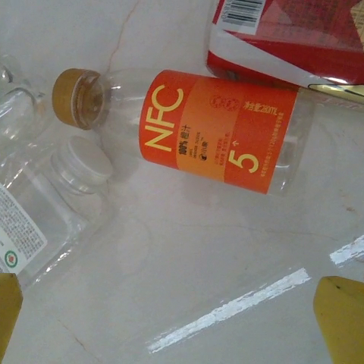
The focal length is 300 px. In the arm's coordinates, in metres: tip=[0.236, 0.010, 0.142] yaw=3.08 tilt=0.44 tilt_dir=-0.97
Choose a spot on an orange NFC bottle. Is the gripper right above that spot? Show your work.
Orange NFC bottle: at (218, 129)
Where the gripper would land: (215, 207)
Gap right in the image ≈ 0.007 m
Gap up in the image ≈ 0.053 m
Image right, in the arm's axes = (cos(yaw), sin(yaw)) = (cos(3.08), sin(3.08)) = (-0.998, 0.062)
Image up, in the arm's axes = (-sin(yaw), cos(yaw)) = (-0.062, -0.998)
Move = gap right · image right + gap up · image up = 0.007 · (-0.998, 0.062) + 0.053 · (-0.062, -0.998) = (-0.010, -0.052) m
New position = tip + move = (0.236, 0.010) + (-0.010, -0.052) = (0.226, -0.042) m
Length of the move = √((-0.010)² + (-0.052)²) = 0.053 m
Lined up (within 0.02 m)? 0.053 ≥ 0.02, so no
